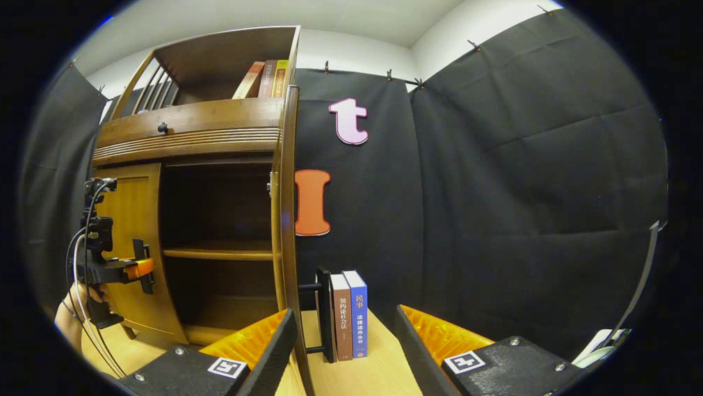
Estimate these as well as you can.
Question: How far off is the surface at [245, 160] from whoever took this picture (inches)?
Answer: approximately 18.0 inches

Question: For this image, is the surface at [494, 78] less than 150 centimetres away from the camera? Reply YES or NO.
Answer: YES

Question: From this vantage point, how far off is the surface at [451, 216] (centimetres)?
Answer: approximately 95.0 centimetres

